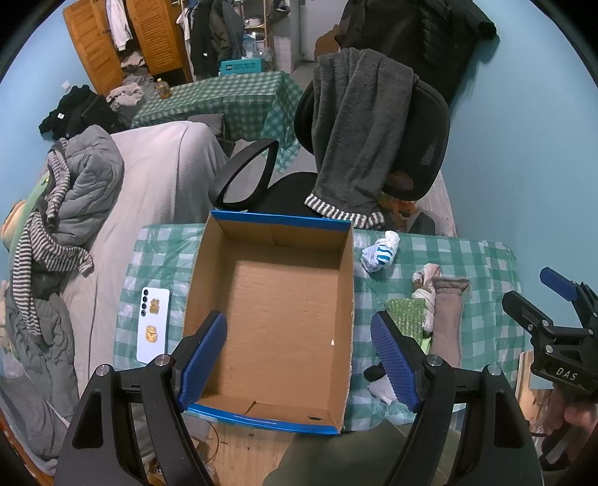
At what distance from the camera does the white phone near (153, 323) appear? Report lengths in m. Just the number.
0.376
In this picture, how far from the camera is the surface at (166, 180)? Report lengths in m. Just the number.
0.839
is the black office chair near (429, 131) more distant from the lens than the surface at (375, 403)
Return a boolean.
True
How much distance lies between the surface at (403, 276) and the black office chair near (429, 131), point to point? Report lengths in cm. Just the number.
38.2
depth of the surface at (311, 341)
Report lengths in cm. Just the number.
37.6
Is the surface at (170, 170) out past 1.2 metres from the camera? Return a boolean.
False
